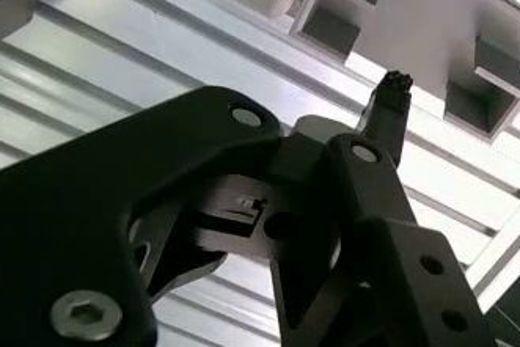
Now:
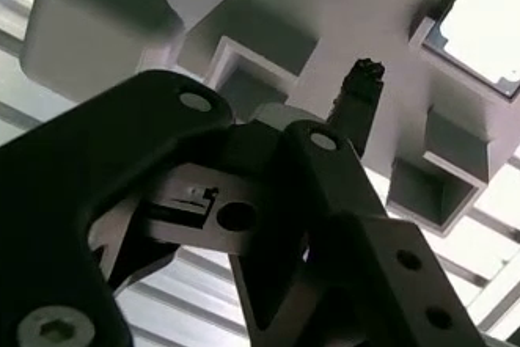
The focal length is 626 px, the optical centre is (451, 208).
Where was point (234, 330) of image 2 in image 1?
hidden
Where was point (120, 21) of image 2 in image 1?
out of view
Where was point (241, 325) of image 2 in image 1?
hidden
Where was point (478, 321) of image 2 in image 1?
[518, 231]
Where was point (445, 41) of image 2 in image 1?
out of view
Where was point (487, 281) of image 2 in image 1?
out of view
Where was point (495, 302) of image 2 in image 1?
out of view
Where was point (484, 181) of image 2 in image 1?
out of view
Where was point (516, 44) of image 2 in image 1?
out of view
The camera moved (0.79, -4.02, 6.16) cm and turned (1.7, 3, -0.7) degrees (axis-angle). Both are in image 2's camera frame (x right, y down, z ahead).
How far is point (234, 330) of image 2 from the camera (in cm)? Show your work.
In image 1: hidden, so can't triangulate
Depth ≈ 40.2 cm
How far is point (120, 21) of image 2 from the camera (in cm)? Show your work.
In image 1: out of view, so can't triangulate
Depth ≈ 13.7 cm
